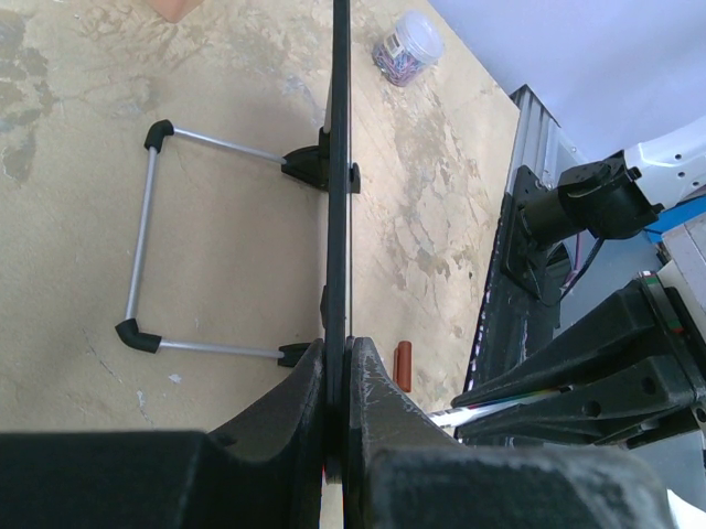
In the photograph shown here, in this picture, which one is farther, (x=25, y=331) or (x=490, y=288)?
(x=490, y=288)

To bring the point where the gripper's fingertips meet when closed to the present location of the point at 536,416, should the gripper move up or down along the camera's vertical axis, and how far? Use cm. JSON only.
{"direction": "down", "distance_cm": 5.2}

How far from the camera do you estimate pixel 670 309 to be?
0.21m

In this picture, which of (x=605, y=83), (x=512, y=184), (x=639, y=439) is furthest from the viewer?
(x=605, y=83)

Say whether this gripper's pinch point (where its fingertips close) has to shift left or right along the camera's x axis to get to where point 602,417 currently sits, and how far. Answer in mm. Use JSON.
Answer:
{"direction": "right", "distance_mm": 120}

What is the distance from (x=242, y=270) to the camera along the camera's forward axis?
1.106 ft

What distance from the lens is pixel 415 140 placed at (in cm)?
52.3

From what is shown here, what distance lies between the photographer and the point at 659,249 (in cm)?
89.8

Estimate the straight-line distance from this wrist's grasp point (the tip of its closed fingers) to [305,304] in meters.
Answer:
0.21

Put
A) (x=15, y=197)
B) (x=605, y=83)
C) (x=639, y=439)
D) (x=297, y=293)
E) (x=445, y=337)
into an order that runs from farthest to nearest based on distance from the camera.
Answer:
(x=605, y=83)
(x=445, y=337)
(x=297, y=293)
(x=15, y=197)
(x=639, y=439)

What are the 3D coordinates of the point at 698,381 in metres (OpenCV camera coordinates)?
(0.148, 0.050, 0.194)

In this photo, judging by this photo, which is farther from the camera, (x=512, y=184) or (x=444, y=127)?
(x=512, y=184)

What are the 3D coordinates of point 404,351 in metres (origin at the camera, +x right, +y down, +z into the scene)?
(0.044, 0.073, 0.396)

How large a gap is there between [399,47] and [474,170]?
0.17 m

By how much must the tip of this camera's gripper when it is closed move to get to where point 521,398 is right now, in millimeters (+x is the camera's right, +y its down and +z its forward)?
(96, 48, 110)

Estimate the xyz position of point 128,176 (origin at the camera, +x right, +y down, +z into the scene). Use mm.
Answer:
(-144, -56, 310)

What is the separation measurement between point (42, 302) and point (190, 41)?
23.4 cm

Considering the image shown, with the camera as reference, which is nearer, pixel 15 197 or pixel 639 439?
pixel 639 439

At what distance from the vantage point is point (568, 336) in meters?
0.24

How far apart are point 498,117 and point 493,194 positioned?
0.15 m

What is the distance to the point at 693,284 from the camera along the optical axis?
0.17 meters

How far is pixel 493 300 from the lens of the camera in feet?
1.66

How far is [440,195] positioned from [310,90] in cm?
17.7

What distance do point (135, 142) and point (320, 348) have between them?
0.26m

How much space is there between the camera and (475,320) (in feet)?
1.58

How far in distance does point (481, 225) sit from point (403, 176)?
0.12 meters

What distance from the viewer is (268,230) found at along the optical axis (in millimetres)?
363
